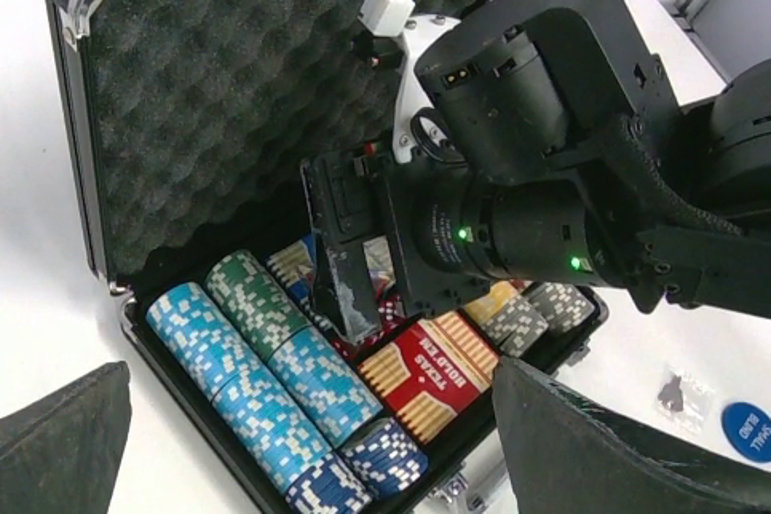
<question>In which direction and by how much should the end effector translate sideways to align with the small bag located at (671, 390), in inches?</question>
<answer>Right: 11.1 inches.</answer>
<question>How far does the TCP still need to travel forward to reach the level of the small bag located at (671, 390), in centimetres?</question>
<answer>17.6 centimetres.</answer>
